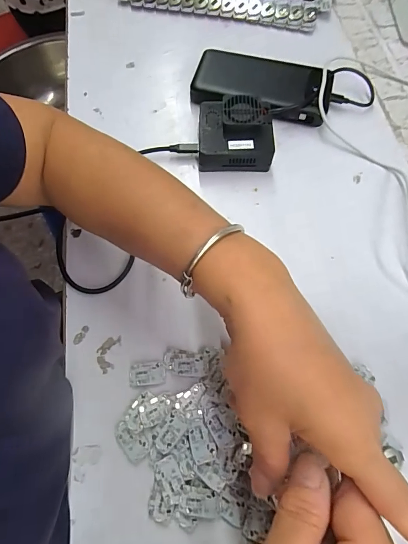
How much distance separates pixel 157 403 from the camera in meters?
0.31

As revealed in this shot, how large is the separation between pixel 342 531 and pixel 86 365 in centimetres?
21.6

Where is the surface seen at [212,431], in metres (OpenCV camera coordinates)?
(0.004, 0.114, 0.292)

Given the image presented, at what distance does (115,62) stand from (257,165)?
0.24 m

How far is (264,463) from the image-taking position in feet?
0.73

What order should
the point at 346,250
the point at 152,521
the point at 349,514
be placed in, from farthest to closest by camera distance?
the point at 346,250, the point at 152,521, the point at 349,514

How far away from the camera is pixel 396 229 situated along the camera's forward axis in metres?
0.38

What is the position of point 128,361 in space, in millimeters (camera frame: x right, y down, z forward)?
(-68, 73, 329)

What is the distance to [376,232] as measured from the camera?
0.38 metres

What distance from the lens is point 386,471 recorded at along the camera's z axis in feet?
0.63

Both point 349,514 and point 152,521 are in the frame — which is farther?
point 152,521

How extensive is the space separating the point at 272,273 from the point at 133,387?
172 millimetres

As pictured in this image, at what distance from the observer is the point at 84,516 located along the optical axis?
295 millimetres

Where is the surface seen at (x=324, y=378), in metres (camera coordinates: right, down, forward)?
(0.058, 0.050, 0.196)

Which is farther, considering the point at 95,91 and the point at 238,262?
the point at 95,91

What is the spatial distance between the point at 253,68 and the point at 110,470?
0.43 m

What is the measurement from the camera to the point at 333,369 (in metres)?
0.20

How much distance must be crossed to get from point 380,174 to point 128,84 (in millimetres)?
312

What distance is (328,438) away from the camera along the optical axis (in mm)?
193

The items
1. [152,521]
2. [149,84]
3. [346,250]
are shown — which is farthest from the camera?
[149,84]

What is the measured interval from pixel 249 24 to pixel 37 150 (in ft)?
1.30

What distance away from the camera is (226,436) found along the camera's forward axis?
288 millimetres
